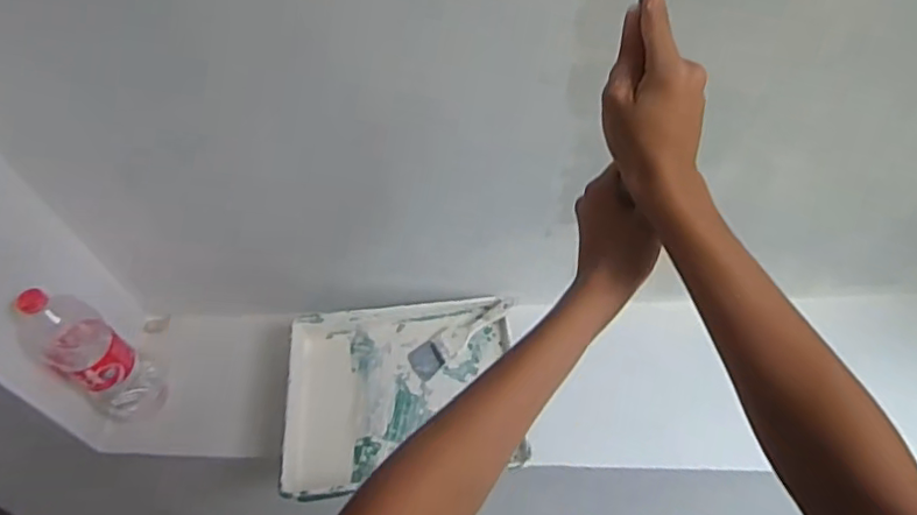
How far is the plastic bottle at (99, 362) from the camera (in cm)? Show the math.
Edge pixels: (17, 295), (158, 408)
Actual size parallel to the image plane ≈ 26.1 cm
Apparent size = √((158 - 17)² + (408 - 295)²) = 181 px
Focal length ≈ 660 px
Depth = focal length · actual size / apparent size = 660 · 26.1 / 181 = 95.2 cm
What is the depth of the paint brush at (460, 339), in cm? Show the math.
Edge pixels: (413, 371), (498, 300)
Actual size parallel to the image plane ≈ 18.1 cm
Apparent size = √((498 - 413)² + (371 - 300)²) = 111 px
Depth = focal length · actual size / apparent size = 660 · 18.1 / 111 = 107.6 cm
